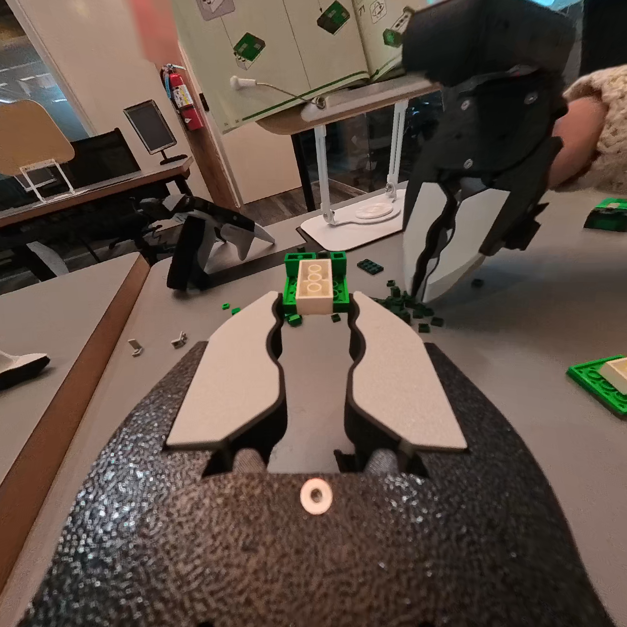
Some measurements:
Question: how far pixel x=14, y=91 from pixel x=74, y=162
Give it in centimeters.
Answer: Looks like 158.5 cm.

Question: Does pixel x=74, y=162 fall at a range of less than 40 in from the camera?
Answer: No.

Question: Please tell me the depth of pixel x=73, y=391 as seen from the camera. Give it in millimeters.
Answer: Roughly 229 mm from the viewpoint.

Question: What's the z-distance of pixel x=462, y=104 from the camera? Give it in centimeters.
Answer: About 18.9 cm from the camera.

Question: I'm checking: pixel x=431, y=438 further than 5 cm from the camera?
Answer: Yes.

